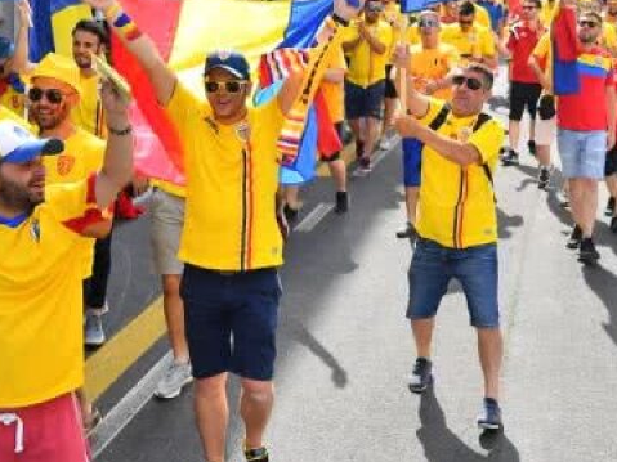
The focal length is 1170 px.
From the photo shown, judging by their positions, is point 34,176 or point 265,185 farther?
point 265,185

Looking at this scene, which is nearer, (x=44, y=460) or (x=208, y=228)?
(x=44, y=460)

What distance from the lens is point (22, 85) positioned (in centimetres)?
721

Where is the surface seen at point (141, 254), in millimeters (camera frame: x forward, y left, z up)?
(8892, 1229, -162)

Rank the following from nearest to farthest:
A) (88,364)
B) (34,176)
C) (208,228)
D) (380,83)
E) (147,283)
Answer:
(34,176), (208,228), (88,364), (147,283), (380,83)

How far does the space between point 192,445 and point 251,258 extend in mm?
1200

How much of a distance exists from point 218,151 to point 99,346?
7.83 ft

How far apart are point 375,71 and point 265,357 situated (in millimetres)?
6826

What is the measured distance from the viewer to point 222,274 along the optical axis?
15.6 ft

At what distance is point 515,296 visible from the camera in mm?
7863

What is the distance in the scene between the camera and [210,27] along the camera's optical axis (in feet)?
18.5

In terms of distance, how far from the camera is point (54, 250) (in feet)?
12.2

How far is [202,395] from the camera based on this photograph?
4900 millimetres

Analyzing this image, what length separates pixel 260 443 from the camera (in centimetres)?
506

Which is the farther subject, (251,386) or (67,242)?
(251,386)

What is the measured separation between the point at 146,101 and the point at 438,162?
4.67ft

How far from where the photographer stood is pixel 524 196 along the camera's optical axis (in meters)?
11.0

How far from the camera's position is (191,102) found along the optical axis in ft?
15.7

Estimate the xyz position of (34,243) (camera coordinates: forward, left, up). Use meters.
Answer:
(3.68, 0.83, -0.03)

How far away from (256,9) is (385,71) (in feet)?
20.0

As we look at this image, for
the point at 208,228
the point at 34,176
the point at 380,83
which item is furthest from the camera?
the point at 380,83

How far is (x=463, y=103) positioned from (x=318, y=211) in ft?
15.0

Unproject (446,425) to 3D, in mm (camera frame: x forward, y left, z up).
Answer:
(5732, -669, -935)
